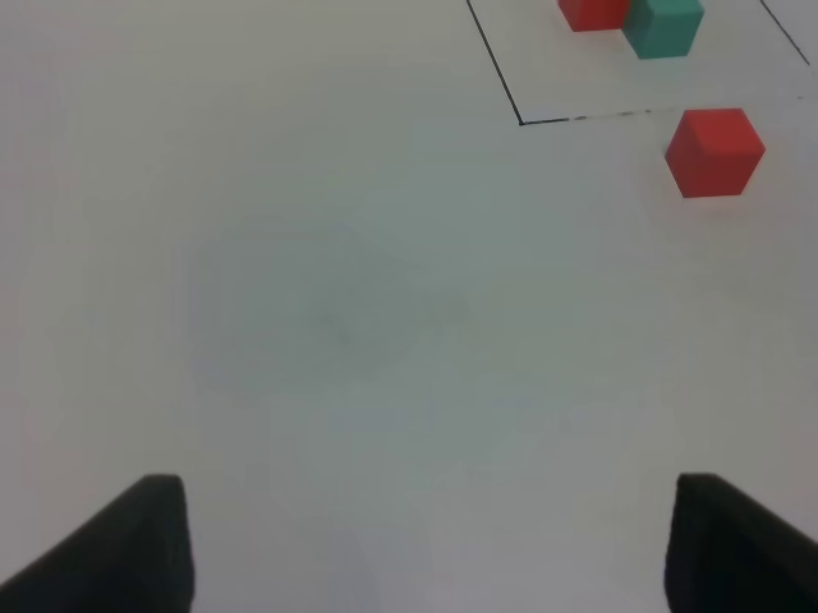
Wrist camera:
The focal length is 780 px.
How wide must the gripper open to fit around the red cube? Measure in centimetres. 5.9 cm
